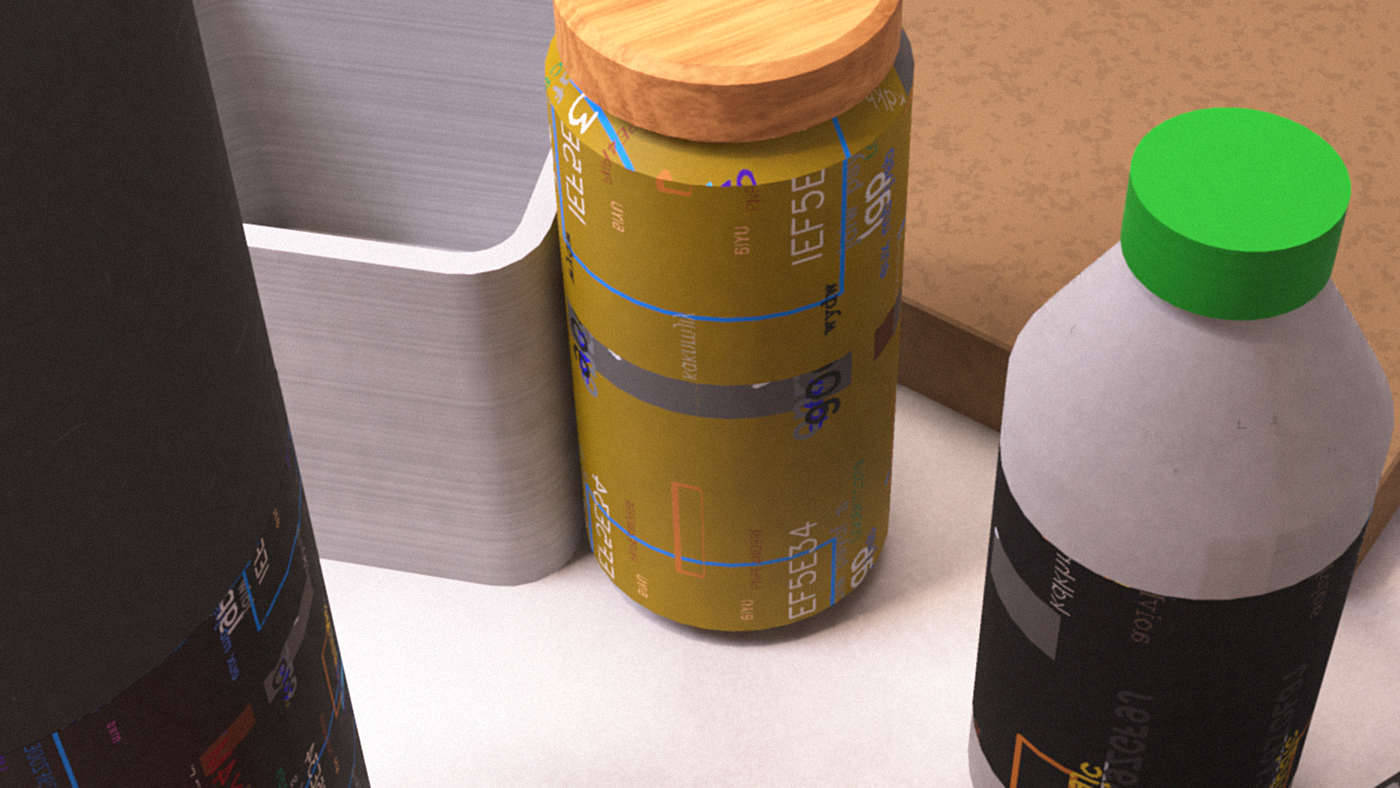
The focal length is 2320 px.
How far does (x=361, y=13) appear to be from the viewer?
473 mm

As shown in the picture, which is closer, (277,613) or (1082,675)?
(277,613)

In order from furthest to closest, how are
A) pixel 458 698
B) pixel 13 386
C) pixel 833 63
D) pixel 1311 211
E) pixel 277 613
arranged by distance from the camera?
1. pixel 458 698
2. pixel 833 63
3. pixel 1311 211
4. pixel 277 613
5. pixel 13 386

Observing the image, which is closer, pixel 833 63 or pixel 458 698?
pixel 833 63

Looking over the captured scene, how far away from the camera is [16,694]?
23.8 cm

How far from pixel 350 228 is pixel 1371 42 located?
233 mm

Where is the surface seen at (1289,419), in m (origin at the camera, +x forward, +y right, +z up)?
(0.328, 0.083, -0.004)

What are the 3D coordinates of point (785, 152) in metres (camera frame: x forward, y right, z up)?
(0.358, 0.013, 0.037)

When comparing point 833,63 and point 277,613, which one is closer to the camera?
point 277,613

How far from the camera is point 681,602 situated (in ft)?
1.43

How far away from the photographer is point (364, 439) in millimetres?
431

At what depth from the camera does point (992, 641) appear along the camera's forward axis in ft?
1.27

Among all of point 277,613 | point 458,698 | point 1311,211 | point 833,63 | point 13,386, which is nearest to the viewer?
point 13,386

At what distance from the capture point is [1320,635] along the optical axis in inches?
14.26

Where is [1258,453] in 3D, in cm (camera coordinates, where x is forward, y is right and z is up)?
(32.9, 7.9, -0.8)

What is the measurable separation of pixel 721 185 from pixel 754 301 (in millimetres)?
26

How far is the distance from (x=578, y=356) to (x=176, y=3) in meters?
0.19

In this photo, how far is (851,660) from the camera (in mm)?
441

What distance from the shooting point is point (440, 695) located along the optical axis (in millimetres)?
437

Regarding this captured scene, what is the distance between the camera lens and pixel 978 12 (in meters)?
0.53

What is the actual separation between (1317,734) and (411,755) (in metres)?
0.17

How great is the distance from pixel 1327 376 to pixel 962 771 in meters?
0.12

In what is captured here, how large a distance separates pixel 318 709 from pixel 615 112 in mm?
112
